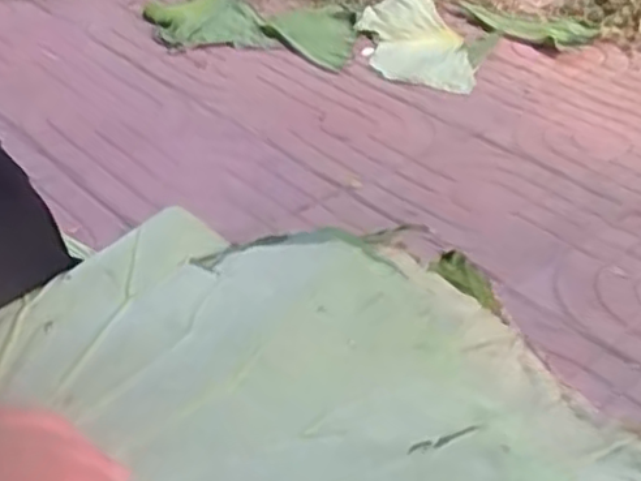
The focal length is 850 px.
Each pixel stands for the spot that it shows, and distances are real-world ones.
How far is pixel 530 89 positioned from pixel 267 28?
53.8 cm

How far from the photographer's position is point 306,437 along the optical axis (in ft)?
1.59

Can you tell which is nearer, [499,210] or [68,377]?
[68,377]

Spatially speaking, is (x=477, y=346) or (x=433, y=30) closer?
(x=477, y=346)

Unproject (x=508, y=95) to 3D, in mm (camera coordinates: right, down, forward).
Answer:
(350, -270, 1599)

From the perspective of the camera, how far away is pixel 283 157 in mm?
1371

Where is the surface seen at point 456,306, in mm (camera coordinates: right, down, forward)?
(94, 46, 596)

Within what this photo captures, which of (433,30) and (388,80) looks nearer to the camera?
(388,80)

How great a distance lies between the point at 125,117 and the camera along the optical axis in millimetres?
1441

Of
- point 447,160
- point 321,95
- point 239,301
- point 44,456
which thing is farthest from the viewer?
point 321,95

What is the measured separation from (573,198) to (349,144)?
0.36 metres

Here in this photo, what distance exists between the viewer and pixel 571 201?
1306 millimetres

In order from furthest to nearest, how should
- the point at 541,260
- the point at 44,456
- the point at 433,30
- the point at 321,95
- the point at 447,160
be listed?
the point at 433,30
the point at 321,95
the point at 447,160
the point at 541,260
the point at 44,456

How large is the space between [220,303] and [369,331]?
9.9 cm

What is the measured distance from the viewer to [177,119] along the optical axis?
1.46m

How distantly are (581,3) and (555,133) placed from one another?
623mm

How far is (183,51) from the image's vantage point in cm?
165.3

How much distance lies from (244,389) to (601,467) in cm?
20.6

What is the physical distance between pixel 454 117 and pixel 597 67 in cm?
39.4

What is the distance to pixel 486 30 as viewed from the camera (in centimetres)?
181.7

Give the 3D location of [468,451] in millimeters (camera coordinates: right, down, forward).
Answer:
(81, 116, 471)

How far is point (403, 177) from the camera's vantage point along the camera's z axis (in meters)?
1.33

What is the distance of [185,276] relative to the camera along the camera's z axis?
0.60 meters
